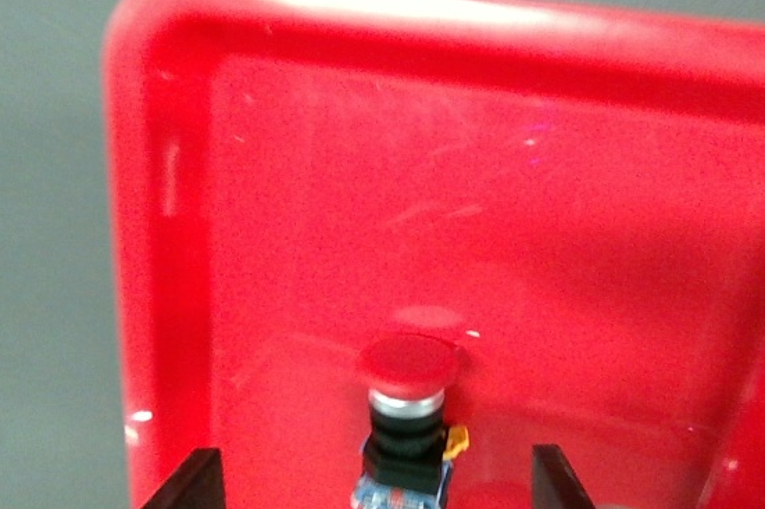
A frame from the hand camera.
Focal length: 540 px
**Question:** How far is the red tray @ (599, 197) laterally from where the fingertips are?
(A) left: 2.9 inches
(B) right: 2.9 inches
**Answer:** (B) right: 2.9 inches

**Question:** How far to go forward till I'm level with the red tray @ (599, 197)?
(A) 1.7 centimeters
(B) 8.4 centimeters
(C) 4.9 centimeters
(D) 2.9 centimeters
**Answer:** (D) 2.9 centimeters

